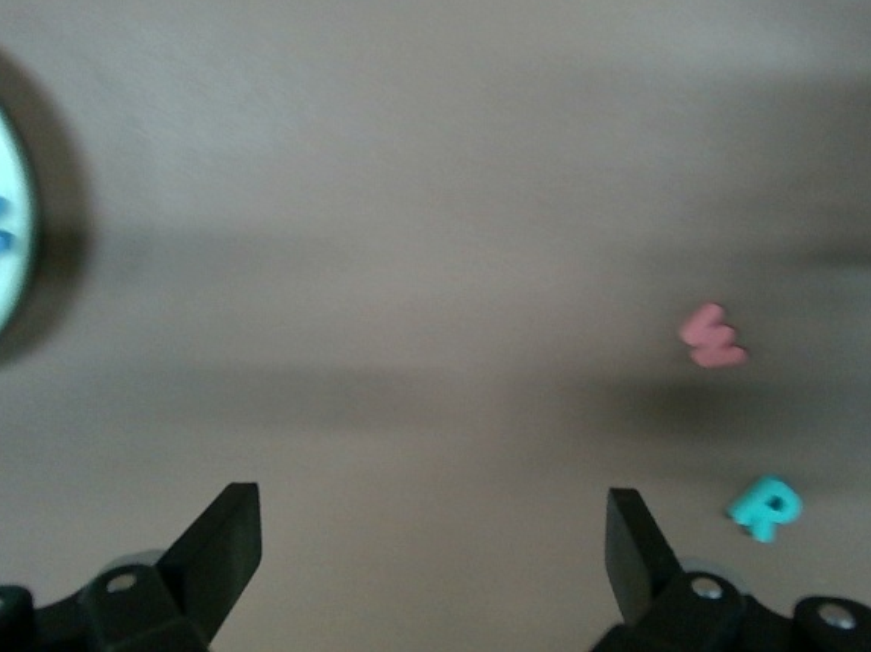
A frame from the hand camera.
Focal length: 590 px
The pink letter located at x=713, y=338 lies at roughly 13in from the camera.
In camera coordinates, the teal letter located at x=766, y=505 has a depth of 13in.
